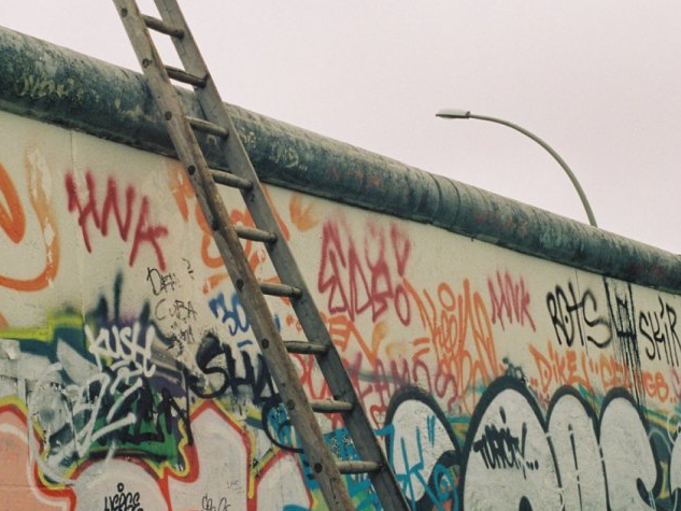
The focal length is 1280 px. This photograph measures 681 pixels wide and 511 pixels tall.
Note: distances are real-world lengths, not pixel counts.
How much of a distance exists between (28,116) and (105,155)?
416mm

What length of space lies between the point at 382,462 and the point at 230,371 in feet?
2.78

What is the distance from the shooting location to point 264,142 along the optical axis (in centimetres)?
605

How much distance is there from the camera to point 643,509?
9096 mm

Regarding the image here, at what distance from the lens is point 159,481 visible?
16.9 feet

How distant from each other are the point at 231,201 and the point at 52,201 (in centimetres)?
114

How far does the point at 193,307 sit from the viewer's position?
5.54 meters

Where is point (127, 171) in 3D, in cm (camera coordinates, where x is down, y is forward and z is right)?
(-35, 539, -90)

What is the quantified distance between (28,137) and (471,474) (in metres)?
3.50

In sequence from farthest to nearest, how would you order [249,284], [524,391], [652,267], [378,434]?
[652,267] → [524,391] → [378,434] → [249,284]

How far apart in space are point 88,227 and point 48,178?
0.26 meters

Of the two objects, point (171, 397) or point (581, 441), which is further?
point (581, 441)

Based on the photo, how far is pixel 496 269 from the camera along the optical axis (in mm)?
8025

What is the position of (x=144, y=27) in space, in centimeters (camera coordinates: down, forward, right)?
(-95, 536, -82)

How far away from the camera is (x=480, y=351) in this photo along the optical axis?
302 inches

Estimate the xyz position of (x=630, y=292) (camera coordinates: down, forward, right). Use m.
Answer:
(0.27, 9.61, 2.17)

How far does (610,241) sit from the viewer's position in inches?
362

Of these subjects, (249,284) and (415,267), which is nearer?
(249,284)

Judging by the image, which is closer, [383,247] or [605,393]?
[383,247]

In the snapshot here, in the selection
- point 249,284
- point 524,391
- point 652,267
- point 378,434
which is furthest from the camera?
point 652,267

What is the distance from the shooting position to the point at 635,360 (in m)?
9.45

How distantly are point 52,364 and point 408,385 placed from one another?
104 inches

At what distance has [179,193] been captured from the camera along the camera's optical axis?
5645 mm
